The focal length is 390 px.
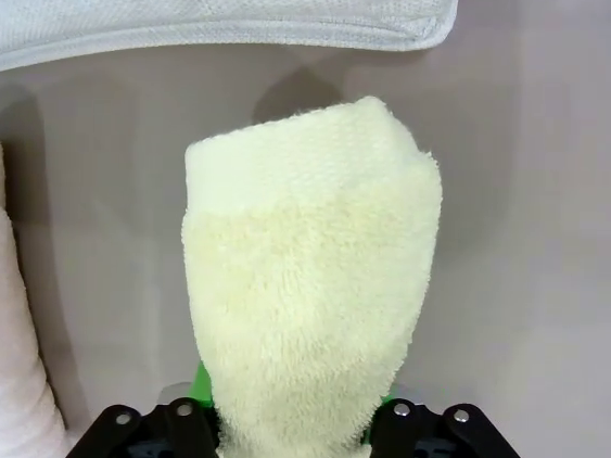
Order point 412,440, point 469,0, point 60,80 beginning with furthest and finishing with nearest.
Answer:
point 60,80 > point 469,0 > point 412,440

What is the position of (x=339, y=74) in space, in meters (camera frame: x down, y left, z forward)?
(-0.058, -0.013, 0.140)

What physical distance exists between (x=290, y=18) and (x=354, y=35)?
25 mm

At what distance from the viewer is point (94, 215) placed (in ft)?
0.551

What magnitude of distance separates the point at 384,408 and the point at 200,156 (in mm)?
84

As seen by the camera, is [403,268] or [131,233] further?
[131,233]

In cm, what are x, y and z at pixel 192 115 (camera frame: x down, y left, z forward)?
(-4.6, 4.5, 15.0)

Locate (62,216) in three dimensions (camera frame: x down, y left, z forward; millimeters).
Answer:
(-7, 121, 170)

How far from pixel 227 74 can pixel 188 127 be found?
27 mm

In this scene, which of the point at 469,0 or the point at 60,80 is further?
the point at 60,80

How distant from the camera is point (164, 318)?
0.179 metres

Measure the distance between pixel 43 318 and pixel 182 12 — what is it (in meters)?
0.186

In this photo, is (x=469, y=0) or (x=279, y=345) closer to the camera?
(x=279, y=345)

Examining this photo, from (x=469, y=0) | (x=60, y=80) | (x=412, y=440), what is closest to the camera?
(x=412, y=440)

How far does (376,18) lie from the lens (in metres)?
0.118

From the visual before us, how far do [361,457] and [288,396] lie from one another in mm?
36

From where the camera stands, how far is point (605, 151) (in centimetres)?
13.3

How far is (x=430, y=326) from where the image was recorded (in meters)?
0.164

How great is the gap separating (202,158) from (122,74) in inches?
3.53

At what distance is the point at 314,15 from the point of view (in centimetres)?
11.6

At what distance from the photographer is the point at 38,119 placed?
0.517ft

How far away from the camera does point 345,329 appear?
93 millimetres

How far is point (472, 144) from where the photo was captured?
141 mm
